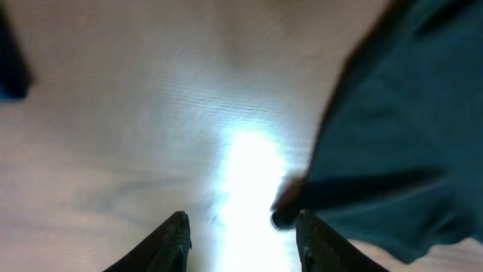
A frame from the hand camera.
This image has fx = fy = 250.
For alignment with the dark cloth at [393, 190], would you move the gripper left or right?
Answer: right
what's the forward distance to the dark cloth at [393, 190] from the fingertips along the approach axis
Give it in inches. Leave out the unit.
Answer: 4.1
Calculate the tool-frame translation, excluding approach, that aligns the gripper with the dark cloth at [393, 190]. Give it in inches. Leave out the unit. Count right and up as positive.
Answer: (5.3, -2.6)
